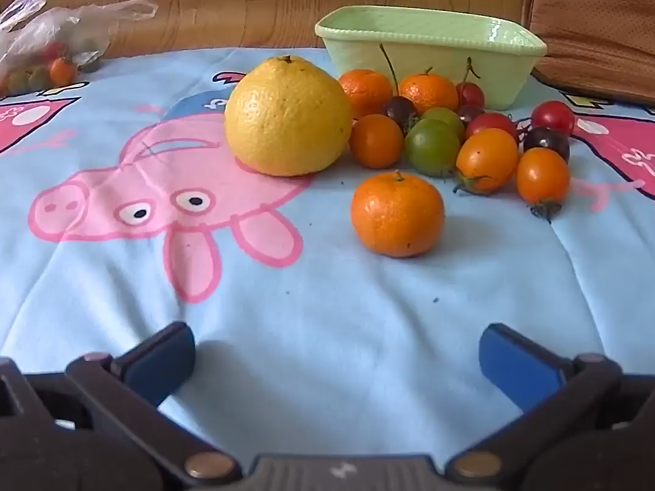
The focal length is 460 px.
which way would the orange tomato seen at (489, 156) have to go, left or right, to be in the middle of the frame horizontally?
left
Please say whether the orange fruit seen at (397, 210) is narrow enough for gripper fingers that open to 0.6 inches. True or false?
false
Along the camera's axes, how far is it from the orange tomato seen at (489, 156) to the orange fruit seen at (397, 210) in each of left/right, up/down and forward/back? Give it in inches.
1.7 inches to the left, 1.0 inches down and 1.4 inches back
